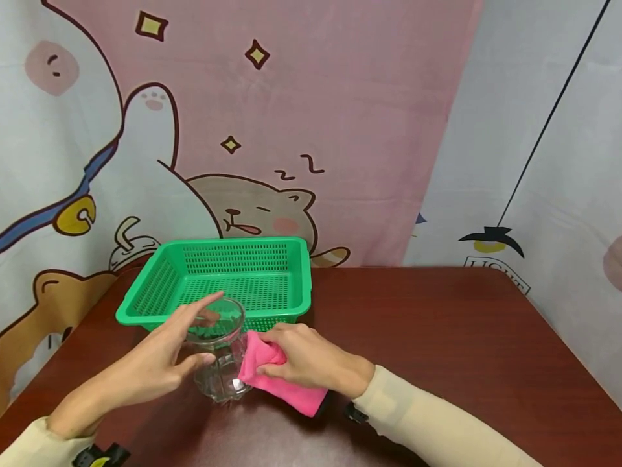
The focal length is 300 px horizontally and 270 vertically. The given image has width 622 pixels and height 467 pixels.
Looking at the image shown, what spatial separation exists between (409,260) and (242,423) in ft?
1.85

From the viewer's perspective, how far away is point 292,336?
44.6cm

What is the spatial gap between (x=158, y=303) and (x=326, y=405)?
1.367ft

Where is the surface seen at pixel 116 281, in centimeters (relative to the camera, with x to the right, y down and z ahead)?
(-48.4, 13.4, 77.5)

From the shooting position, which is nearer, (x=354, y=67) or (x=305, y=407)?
(x=305, y=407)

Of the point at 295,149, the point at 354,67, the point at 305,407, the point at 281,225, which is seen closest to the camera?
the point at 305,407

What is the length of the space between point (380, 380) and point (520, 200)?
57.8 cm

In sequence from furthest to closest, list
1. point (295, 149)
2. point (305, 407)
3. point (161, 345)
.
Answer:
point (295, 149) → point (305, 407) → point (161, 345)

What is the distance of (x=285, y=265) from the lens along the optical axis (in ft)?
2.56

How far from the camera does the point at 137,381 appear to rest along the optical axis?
0.36 metres

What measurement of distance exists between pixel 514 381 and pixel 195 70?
2.688 feet

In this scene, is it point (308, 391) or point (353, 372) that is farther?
point (308, 391)

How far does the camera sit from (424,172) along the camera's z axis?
0.65 m

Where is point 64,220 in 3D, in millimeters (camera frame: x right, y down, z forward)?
(-452, -26, 574)

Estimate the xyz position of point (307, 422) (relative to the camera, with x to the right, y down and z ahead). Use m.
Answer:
(-0.005, 0.328, 0.475)

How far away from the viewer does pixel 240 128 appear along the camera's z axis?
599mm

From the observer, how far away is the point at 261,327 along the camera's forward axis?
536 millimetres

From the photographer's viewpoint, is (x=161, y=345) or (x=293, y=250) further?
(x=293, y=250)

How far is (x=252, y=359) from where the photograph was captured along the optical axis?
0.47m

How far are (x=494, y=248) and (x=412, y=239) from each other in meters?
0.23

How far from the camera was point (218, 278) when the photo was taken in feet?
2.54

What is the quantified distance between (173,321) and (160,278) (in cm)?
30.6

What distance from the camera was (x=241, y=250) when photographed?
756mm
